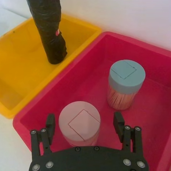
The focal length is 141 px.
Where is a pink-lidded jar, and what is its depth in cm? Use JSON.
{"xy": [79, 123], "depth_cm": 17.9}
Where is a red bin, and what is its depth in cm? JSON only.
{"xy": [163, 85], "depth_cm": 29.8}
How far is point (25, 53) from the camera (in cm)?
38.7
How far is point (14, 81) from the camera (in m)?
0.34
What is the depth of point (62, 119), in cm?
18.3
